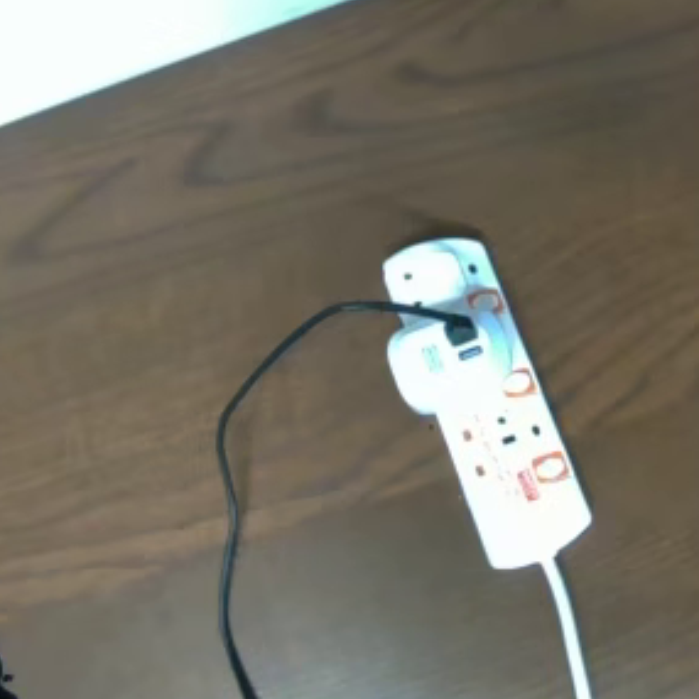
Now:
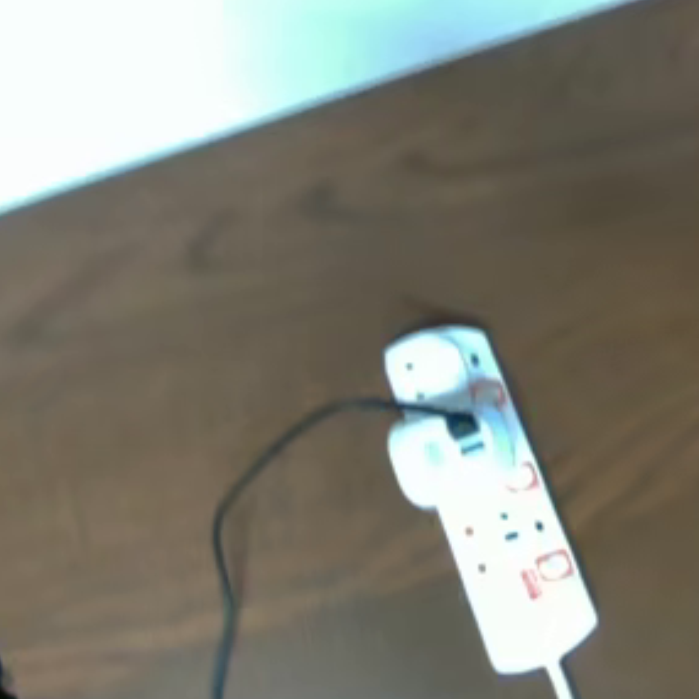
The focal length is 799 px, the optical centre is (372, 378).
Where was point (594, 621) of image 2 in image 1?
[589, 520]
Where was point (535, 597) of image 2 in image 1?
[532, 498]
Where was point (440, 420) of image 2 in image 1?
[438, 325]
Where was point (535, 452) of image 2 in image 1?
[532, 359]
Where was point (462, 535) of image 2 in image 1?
[460, 439]
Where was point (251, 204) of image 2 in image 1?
[247, 117]
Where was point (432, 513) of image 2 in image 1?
[432, 419]
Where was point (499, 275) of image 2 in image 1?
[496, 186]
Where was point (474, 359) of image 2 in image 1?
[472, 268]
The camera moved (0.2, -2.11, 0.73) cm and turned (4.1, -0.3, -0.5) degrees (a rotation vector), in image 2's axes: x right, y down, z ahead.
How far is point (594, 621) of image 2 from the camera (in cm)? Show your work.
In image 1: (589, 520)
Lens distortion: small
Corrected for the turn = (589, 520) rotated by (-4.1, 0.3, 0.5) degrees = (595, 582)
Disparity in y = 582 - 621 = -39 px
Pixels from centre = 582 - 378 = 204 px
Depth = (focal length * move down - pixels from centre * move ahead) / disparity = (799 * (-2.11) - 204 * 0.73) / (-39) = (-1685.89 - 148.92) / (-39) = -1834.81 / (-39) = 47.0 cm
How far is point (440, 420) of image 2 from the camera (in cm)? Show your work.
In image 1: (438, 325)
Lens distortion: small
Corrected for the turn = (438, 325) rotated by (-4.1, 0.3, 0.5) degrees = (442, 383)
Disparity in y = 383 - 420 = -37 px
Pixels from centre = 383 - 378 = 5 px
Depth = (focal length * move down - pixels from centre * move ahead) / disparity = (799 * (-2.11) - 5 * 0.73) / (-37) = (-1685.89 - 3.65) / (-37) = -1689.54 / (-37) = 45.7 cm
